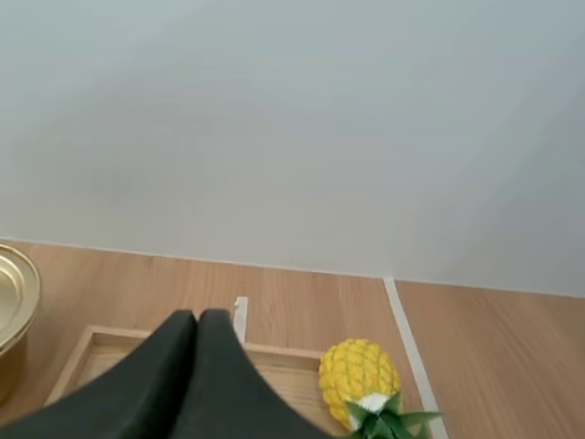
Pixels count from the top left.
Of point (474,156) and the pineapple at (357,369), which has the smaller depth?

In the depth comparison of point (474,156) and the pineapple at (357,369), the closer one is the pineapple at (357,369).

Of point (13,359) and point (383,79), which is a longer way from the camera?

Out of point (13,359) and point (383,79), the one further from the camera is point (383,79).

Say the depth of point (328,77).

Measured from the camera, point (328,77) is 45.2 centimeters away.

